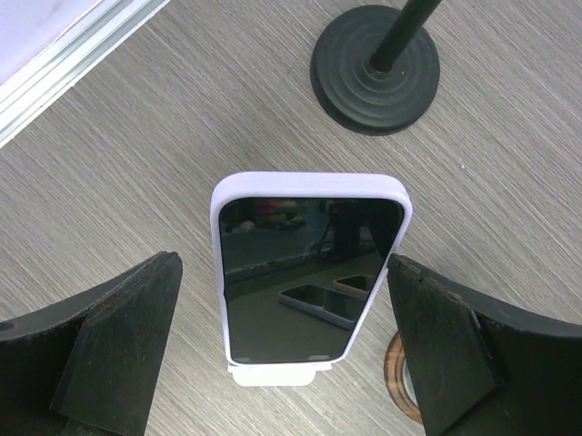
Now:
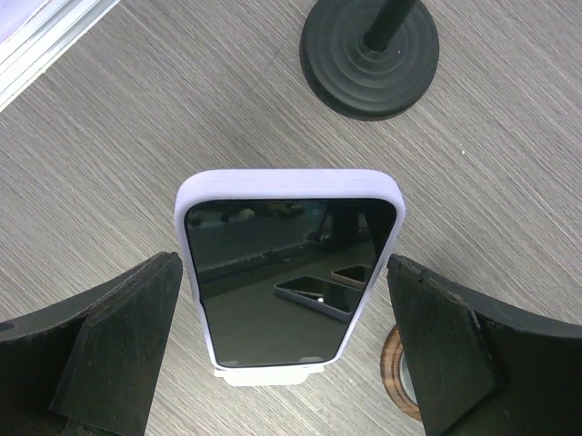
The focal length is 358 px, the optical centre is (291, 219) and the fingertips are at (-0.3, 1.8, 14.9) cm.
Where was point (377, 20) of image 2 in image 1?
[383, 43]
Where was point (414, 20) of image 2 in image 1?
[416, 44]
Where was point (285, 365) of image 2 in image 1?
[296, 362]
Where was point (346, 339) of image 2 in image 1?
[351, 340]
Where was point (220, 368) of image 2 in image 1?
[234, 364]
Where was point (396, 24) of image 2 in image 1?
[400, 46]
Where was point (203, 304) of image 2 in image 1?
[226, 301]
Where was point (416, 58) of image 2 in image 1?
[418, 79]
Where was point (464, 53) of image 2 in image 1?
[463, 74]
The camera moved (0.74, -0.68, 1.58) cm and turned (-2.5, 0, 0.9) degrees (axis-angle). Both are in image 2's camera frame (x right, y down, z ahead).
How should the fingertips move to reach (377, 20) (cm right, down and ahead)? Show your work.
In image 1: (383, 43)
Lens distortion: small
With the camera's turn undone = (383, 43) rotated by (2.5, 0, -0.9) degrees = (382, 22)
Parallax in x = 382 - 377 = 5 px, too small to triangulate
Depth ≈ 24.7 cm
Right of the camera ≈ 6.0 cm
Down from the camera ≈ -13.9 cm
Offset = (right, down, depth) - fingertips = (6.0, -13.9, 24.7) - (-0.3, 1.8, 14.9) = (6.3, -15.7, 9.8) cm
Would the fingertips close on that exact spot? no
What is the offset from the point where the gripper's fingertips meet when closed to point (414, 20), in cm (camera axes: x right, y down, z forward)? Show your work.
In image 1: (416, 44)
Lens distortion: small
With the camera's turn undone = (416, 44) rotated by (2.5, 0, -0.9) degrees = (416, 22)
Parallax in x = 416 - 414 = 2 px, too small to triangulate
Depth ≈ 27.8 cm
Right of the camera ≈ 9.6 cm
Down from the camera ≈ -15.7 cm
Offset = (right, down, depth) - fingertips = (9.6, -15.7, 27.8) - (-0.3, 1.8, 14.9) = (9.9, -17.5, 12.9) cm
Would the fingertips close on that exact spot? no
